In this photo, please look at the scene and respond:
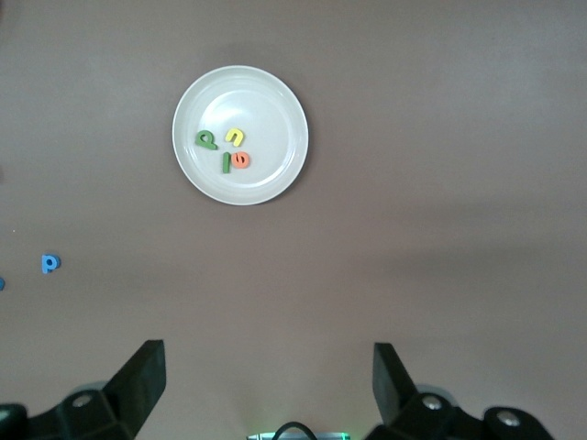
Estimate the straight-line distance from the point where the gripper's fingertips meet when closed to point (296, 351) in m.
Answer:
0.49

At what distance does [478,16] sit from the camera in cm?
49.1

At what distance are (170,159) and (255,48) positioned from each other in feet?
0.69

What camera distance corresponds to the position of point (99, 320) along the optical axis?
0.62 metres

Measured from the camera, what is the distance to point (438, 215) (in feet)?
1.84

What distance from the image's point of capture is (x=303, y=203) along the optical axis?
22.12 inches

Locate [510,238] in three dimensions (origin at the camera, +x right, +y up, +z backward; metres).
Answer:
(0.345, -0.028, -0.566)

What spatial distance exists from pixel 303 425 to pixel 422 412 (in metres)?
0.65

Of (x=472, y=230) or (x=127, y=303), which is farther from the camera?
(x=127, y=303)

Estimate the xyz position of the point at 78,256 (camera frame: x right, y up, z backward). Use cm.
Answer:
(-36.6, -5.9, -59.4)

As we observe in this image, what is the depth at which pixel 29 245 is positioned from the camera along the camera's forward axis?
59.1cm

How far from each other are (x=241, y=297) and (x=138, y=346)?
0.708 feet

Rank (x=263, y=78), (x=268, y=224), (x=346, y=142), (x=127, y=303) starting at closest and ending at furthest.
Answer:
(x=263, y=78) < (x=346, y=142) < (x=268, y=224) < (x=127, y=303)

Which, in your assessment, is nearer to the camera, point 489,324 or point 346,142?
point 346,142

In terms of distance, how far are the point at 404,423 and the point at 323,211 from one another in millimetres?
474

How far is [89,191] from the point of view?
56.6 centimetres

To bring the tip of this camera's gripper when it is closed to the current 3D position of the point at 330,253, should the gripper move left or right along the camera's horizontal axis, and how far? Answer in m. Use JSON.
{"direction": "right", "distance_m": 0.068}

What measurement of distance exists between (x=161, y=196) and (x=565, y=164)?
0.63m

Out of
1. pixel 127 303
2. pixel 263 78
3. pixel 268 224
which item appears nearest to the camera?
pixel 263 78

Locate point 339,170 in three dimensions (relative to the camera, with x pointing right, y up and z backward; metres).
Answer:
(0.068, 0.079, -0.547)

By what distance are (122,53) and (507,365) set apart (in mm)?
809

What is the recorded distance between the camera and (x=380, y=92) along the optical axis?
519mm

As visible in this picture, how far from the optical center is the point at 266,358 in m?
0.63

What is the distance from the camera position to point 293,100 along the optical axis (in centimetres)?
50.4

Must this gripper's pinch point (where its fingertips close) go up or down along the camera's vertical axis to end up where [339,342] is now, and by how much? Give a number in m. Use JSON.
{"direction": "down", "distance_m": 0.152}

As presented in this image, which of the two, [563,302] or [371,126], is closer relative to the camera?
[371,126]

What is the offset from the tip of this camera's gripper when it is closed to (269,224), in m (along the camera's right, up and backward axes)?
(-0.032, 0.055, -0.408)
